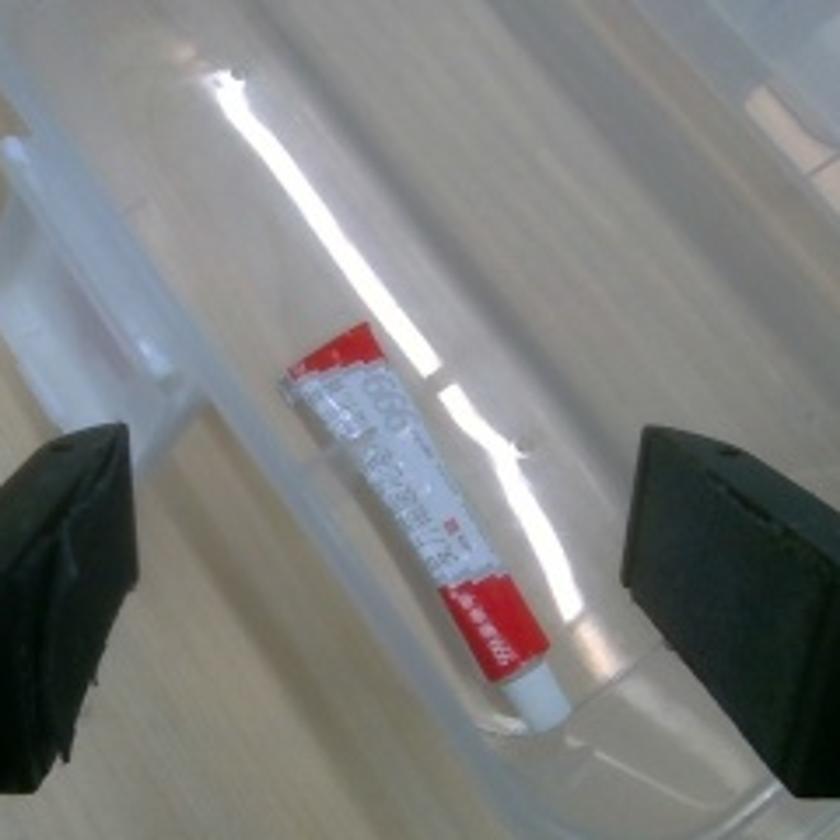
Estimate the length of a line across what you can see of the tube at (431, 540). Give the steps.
Real size ≈ 12.6 cm
Endpoints: (322, 349), (539, 729)
Size in pixels = √((539 - 322)² + (729 - 349)²) = 438 px
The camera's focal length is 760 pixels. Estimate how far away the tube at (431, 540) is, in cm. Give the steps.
Depth = focal length × real size / size in pixels = 760 × 12.6 / 438 = 21.9 cm
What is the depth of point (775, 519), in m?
0.075
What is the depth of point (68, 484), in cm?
8.2
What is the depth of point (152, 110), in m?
0.266
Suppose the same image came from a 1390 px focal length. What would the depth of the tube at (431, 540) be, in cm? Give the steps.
Depth = focal length × real size / size in pixels = 1390 × 12.6 / 438 = 40.0 cm
